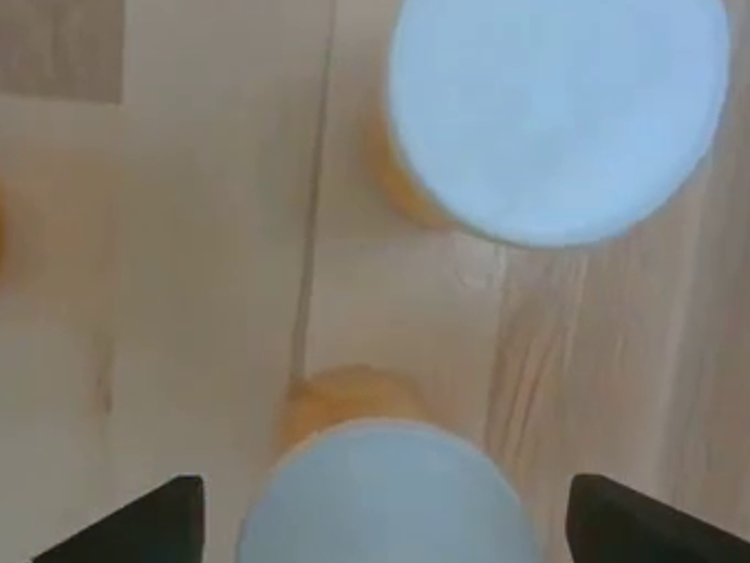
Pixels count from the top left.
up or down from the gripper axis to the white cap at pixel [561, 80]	up
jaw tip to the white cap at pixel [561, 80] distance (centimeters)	6.3
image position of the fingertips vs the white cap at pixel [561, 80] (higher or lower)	lower
